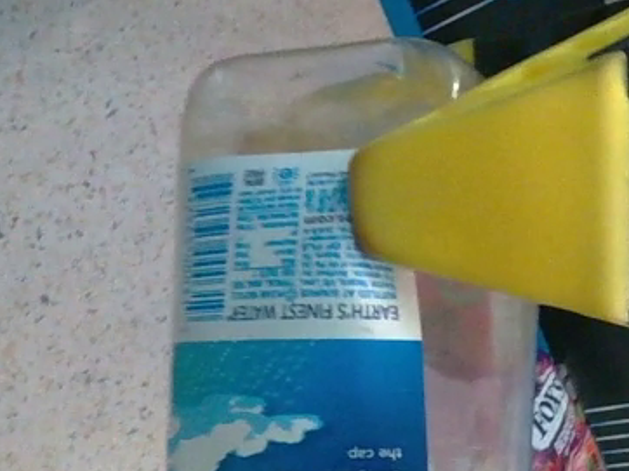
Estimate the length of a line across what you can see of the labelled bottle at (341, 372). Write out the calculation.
True span: about 5.2 cm
Edges: (174, 367), (530, 378)
Apparent span = sqrt((530 - 174)^2 + (378 - 367)^2) = 356 px
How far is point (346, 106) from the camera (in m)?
0.100
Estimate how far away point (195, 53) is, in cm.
38.1
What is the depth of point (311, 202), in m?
0.093
